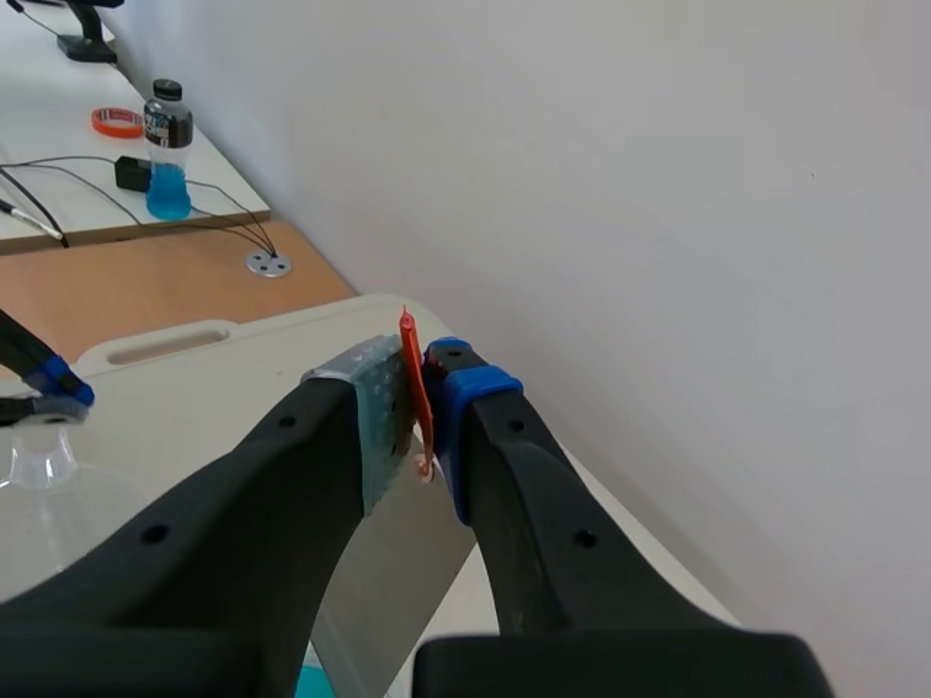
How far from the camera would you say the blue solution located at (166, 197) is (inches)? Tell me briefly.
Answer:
The distance between the lens and the blue solution located at (166, 197) is 37.6 inches.
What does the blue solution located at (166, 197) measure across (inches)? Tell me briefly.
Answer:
The real width of the blue solution located at (166, 197) is roughly 2.3 inches.
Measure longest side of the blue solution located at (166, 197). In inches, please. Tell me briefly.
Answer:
Physically, the blue solution located at (166, 197) is about 3.6 inches in length.
